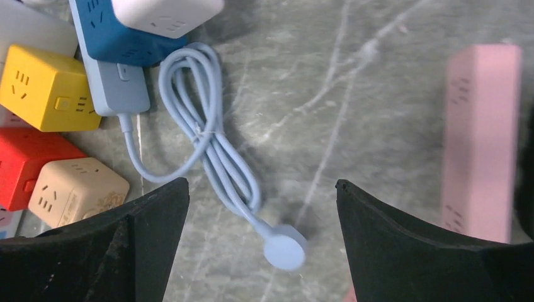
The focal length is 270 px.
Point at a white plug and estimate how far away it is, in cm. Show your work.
Position in the image: (167, 18)
Endpoints: (118, 19), (209, 19)
Size in pixels = 209 − 118 = 91 px
Actual size ≈ 6.4 cm
Distance = focal length × actual size / size in pixels = 270 × 6.4 / 91 = 19.0 cm
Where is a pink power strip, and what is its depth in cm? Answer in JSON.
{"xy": [484, 67], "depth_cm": 18.0}
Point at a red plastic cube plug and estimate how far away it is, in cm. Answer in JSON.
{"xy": [32, 147], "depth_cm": 25.8}
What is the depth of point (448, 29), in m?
0.22
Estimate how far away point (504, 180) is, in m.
0.18
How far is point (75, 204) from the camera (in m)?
0.24
